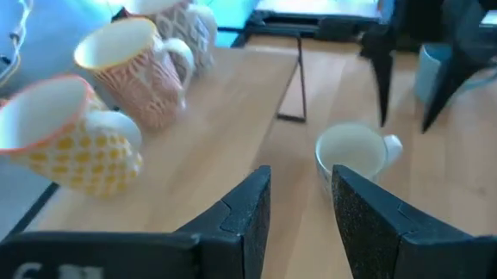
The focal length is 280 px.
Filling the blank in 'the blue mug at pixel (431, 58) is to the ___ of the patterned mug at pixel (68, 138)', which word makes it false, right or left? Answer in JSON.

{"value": "left"}

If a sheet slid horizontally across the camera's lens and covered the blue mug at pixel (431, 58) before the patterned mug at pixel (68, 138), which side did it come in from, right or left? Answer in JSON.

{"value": "right"}

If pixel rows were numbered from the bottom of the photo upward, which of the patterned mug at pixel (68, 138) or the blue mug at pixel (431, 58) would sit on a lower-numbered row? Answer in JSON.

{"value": "the patterned mug"}

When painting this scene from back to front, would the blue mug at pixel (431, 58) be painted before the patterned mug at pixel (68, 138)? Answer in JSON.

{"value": "yes"}

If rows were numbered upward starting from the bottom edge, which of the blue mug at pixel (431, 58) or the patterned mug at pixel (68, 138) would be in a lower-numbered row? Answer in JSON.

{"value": "the patterned mug"}

